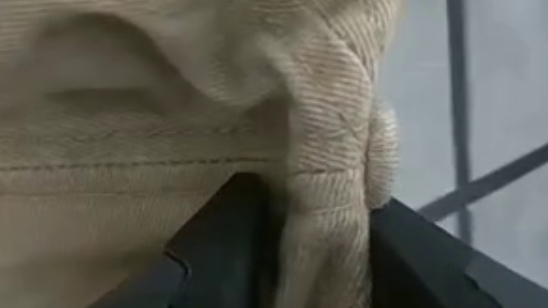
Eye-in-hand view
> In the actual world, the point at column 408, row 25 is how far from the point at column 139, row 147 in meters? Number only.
1.561
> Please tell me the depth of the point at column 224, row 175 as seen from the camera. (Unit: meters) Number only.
0.110
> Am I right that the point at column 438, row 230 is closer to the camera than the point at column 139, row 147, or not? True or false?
true
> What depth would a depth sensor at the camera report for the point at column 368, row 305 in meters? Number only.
0.089
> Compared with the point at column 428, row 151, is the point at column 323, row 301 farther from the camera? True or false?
false
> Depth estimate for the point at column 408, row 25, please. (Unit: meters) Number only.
1.589
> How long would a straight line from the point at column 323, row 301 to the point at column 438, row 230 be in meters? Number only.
0.019
